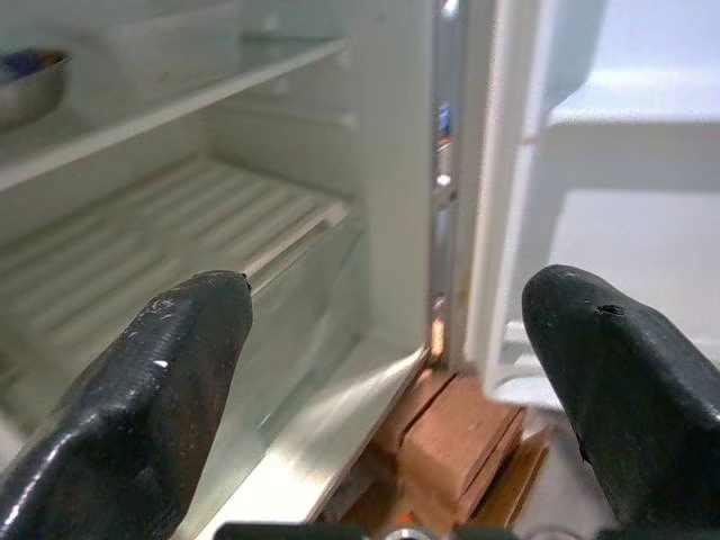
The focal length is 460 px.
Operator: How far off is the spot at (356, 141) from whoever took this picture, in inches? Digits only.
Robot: 19.9
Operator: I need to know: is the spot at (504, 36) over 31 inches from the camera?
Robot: no
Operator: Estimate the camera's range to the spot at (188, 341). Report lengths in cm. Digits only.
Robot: 6.9
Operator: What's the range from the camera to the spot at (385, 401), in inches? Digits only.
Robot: 23.4
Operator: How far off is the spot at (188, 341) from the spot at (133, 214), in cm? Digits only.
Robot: 50.0
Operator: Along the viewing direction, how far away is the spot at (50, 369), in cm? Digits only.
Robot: 34.7
